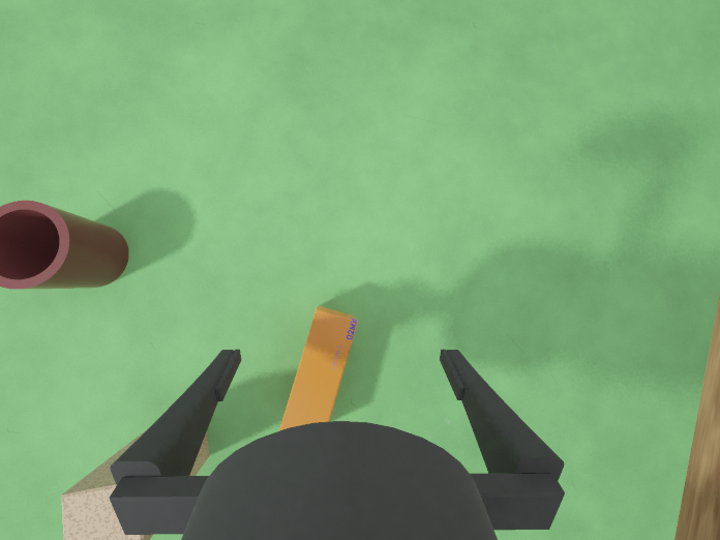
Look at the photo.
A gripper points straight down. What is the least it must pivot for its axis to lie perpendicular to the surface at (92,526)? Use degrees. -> about 0°
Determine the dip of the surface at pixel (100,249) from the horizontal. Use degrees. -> about 88°
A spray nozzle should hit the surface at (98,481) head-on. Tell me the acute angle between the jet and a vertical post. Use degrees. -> about 90°
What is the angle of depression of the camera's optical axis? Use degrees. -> about 82°
